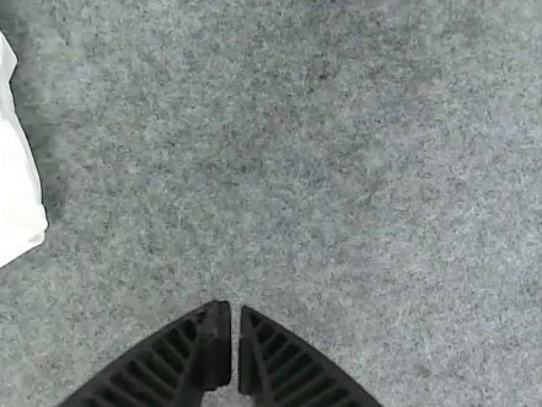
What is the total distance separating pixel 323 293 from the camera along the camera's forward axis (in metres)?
0.265

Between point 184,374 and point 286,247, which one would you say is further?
point 286,247

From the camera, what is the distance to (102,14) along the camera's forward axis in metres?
0.252

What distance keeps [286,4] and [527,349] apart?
20.3 centimetres

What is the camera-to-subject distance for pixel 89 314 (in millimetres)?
257

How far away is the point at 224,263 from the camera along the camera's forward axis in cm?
26.0

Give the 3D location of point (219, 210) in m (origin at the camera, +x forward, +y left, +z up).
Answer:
(0.259, 0.024, -0.003)

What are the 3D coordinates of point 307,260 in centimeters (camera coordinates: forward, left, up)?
(26.3, -1.8, -2.7)

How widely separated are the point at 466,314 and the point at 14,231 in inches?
8.41

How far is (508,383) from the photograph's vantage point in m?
0.274

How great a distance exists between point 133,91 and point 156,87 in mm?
11

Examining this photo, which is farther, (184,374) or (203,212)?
(203,212)

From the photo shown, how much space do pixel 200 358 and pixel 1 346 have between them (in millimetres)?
180

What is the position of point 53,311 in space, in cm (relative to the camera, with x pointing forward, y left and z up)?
(25.6, 10.1, -5.0)

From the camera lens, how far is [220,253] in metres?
0.260

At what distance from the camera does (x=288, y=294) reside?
26.3 centimetres

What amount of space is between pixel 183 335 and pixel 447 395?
0.197 meters

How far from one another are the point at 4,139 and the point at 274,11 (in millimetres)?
130

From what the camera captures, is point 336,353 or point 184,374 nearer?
point 184,374

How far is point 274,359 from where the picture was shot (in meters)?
0.112

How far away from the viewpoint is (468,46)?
0.265 meters
